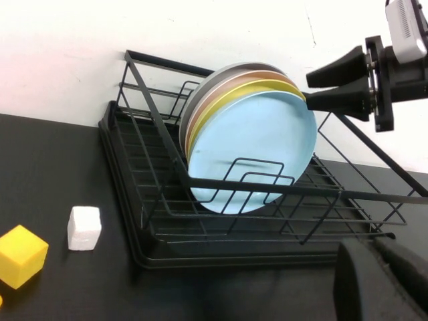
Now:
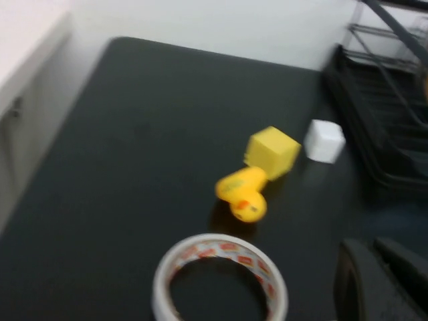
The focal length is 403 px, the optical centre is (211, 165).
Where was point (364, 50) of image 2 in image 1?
[140, 107]
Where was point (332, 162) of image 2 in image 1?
[94, 248]
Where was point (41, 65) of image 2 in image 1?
out of view
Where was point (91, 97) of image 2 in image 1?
out of view
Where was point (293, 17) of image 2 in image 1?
[62, 74]
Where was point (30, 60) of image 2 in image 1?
out of view
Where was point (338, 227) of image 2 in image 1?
out of view
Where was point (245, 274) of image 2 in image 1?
out of view
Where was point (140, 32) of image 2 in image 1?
out of view
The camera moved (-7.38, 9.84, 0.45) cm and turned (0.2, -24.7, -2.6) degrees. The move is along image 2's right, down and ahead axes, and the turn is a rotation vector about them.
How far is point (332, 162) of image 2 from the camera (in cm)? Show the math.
In image 1: (94, 248)
Lens distortion: small
With the camera's turn undone = (94, 248) rotated by (-0.2, 24.7, 2.6) degrees = (268, 246)
Parallax in y = 246 - 162 = 84 px
Pixels from centre = 246 - 165 = 81 px
Depth = (focal length · move down - pixels from centre · move ahead) / parallax = (403 · 9.84 - 81 · 0.45) / 84 = (3965.52 - 36.45) / 84 = 3929.07 / 84 = 46.8 cm
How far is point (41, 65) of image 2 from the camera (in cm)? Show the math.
In image 1: out of view, so can't triangulate
Depth by eye ≈ 60.2 cm
